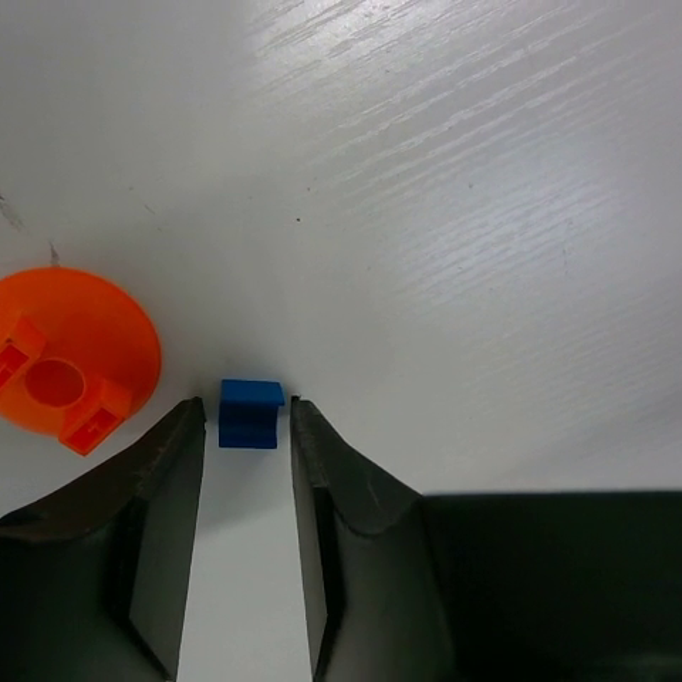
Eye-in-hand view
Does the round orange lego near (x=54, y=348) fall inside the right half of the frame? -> No
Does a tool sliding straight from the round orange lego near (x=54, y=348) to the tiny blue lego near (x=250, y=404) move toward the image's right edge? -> Yes
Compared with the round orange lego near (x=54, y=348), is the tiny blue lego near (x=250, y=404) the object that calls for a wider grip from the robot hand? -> No
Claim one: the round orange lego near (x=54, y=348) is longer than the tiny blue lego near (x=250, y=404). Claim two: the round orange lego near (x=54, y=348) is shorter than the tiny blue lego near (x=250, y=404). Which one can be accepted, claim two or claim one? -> Claim one
